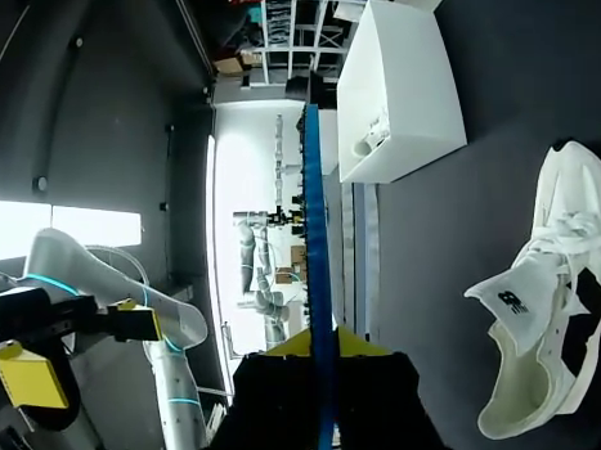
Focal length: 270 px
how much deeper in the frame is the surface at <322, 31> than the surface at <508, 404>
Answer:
128.3 in
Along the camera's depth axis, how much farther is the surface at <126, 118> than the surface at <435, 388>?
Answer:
102.3 in
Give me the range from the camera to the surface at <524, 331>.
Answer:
4.5 in
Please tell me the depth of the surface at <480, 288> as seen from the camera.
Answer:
5.7 in
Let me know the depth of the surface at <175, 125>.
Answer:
181.8 in
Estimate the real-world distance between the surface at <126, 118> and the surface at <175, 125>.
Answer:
64.5 in
